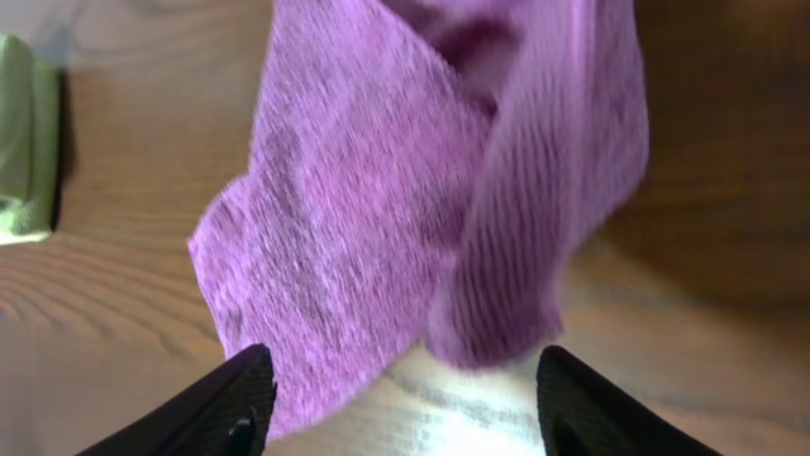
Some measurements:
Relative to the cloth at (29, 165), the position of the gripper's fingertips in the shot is lower.
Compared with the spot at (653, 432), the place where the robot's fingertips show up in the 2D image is higher.
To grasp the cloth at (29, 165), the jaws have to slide left.
